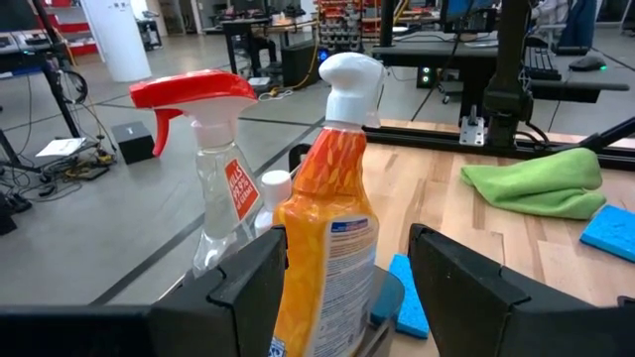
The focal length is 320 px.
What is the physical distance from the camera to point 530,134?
27.83 inches

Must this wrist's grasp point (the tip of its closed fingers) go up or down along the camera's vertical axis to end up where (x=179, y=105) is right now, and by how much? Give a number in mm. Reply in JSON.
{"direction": "up", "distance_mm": 76}

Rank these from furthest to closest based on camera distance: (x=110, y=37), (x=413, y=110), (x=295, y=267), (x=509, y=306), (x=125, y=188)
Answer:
(x=110, y=37) > (x=413, y=110) > (x=125, y=188) > (x=295, y=267) > (x=509, y=306)

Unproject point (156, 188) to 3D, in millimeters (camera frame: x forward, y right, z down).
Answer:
(2438, -1249, 55)

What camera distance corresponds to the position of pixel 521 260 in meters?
0.428

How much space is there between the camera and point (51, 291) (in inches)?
63.06

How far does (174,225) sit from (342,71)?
6.692 feet

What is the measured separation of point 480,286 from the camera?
65 mm

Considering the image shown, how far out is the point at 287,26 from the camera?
475.2 cm

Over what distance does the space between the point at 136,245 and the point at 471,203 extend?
6.267 ft

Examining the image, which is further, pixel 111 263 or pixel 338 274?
pixel 111 263

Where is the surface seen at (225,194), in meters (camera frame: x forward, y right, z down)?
(0.288, -0.085, 0.012)

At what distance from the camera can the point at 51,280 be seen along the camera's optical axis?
1.664 meters

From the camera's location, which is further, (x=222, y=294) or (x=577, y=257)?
(x=577, y=257)

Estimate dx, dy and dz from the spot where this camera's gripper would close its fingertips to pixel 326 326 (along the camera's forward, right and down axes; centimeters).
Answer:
(14.2, -0.5, 9.5)

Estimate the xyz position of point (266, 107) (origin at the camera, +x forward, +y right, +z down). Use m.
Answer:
(4.118, -0.690, -0.949)

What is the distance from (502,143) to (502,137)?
0.044ft

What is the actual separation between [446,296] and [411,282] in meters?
0.330

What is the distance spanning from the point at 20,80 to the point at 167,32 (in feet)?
8.775

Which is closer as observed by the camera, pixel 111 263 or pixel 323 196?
pixel 323 196

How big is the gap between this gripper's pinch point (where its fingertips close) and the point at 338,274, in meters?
0.154

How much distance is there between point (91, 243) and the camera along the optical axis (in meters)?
1.908

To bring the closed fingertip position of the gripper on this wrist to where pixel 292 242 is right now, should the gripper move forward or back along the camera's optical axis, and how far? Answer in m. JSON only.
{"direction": "forward", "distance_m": 0.133}

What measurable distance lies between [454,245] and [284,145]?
9.797 feet

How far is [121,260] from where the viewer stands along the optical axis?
5.798 ft

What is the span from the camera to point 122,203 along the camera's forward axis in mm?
2281

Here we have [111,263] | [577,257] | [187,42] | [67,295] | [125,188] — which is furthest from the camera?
[187,42]
